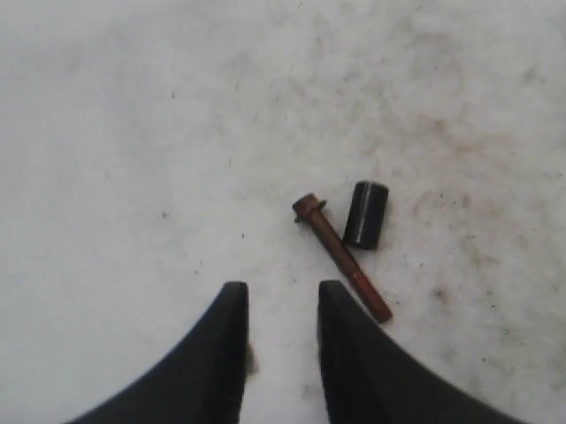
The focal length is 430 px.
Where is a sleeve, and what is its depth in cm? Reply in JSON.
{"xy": [365, 215], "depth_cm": 22.0}
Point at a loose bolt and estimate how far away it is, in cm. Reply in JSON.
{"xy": [341, 259], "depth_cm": 22.0}
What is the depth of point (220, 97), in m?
0.266
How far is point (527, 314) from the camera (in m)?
0.214
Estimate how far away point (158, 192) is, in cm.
25.2
